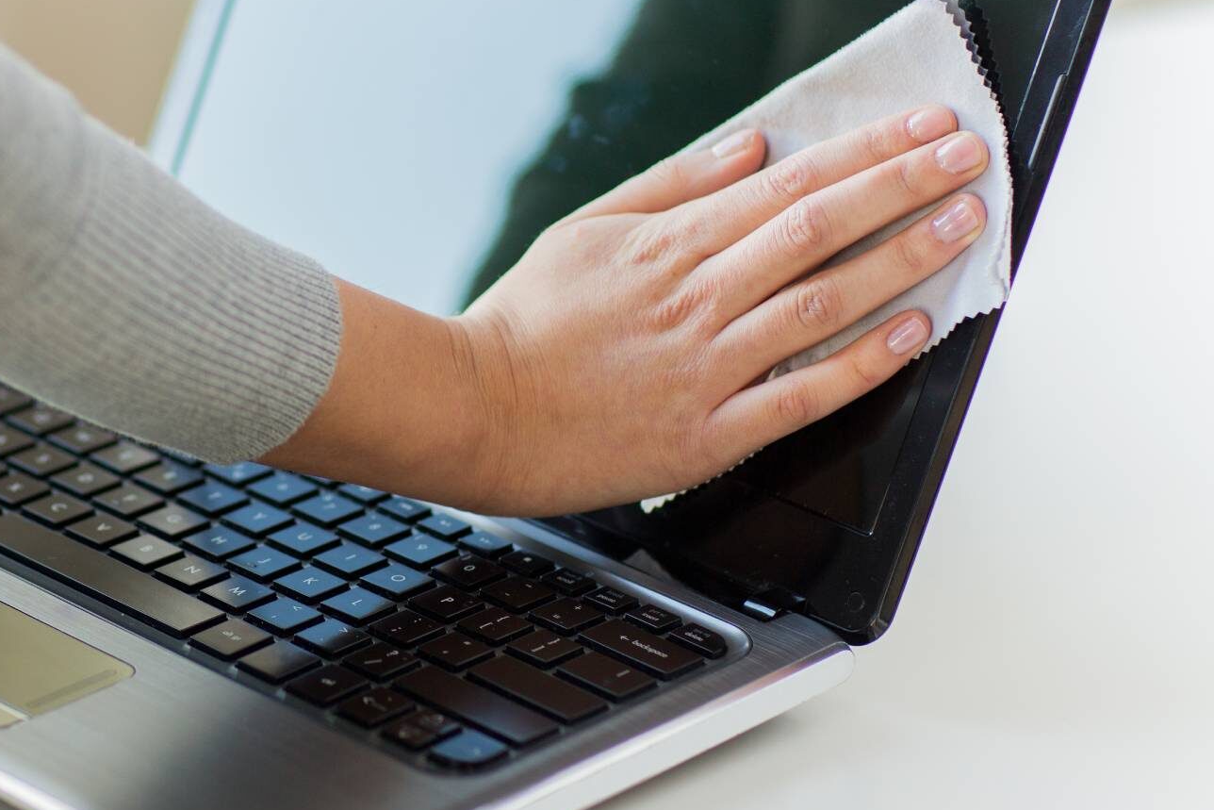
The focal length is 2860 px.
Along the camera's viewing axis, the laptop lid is 0.920 metres out.
